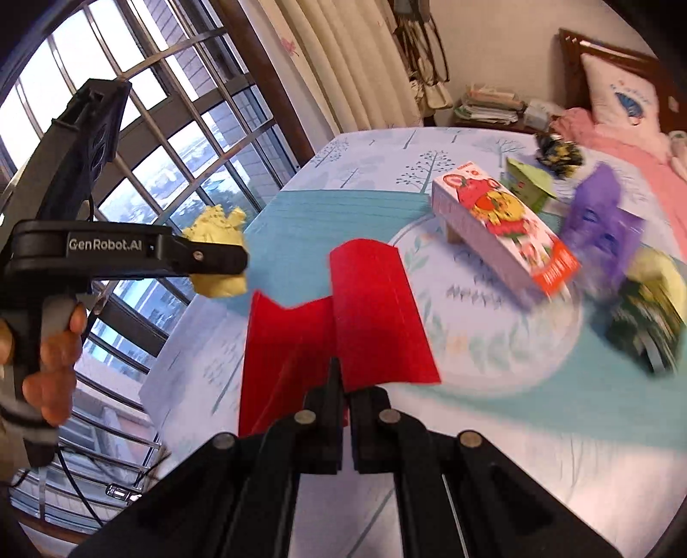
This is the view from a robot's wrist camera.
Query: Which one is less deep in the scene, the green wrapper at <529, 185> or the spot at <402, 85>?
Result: the green wrapper at <529, 185>
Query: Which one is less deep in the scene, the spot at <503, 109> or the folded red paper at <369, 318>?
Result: the folded red paper at <369, 318>
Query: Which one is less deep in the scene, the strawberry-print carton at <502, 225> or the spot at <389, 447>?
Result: the spot at <389, 447>
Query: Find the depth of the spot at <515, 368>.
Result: around 16 centimeters
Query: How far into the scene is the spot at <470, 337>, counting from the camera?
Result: around 18 centimeters
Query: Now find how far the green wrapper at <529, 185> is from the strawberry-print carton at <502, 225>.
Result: around 5 centimeters
